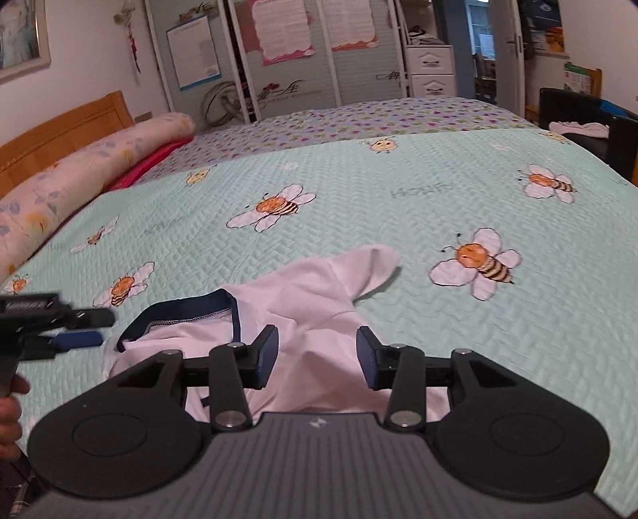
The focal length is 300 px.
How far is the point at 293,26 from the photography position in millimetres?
1801

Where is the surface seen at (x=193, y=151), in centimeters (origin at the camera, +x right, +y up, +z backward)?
(-62.2, 54.5, -129.2)

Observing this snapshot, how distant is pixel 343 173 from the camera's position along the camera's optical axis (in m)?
0.651

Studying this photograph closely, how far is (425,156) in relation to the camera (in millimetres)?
657

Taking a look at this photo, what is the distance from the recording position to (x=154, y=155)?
131.1 centimetres

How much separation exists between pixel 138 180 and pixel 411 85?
2.089 m

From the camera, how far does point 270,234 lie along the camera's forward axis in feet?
1.609

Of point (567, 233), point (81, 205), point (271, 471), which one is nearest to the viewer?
point (271, 471)

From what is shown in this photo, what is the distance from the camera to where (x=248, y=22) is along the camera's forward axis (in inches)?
69.63

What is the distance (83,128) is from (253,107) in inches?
56.81

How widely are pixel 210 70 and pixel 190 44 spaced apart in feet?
1.088

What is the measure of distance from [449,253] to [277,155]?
65.2 centimetres

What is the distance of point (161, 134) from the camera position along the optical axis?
4.386ft

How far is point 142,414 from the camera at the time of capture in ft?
0.175

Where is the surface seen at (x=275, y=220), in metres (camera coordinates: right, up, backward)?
(-0.080, 0.075, -0.523)

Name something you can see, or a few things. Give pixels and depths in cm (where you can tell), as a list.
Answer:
- navy collar [191, 309]
- white T-shirt [314, 315]: 26.1 cm
- long floral pillow [80, 175]: 84.1 cm
- mint bedspread [398, 208]: 48.3 cm

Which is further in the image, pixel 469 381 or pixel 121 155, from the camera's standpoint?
pixel 121 155

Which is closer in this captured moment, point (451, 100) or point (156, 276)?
point (156, 276)
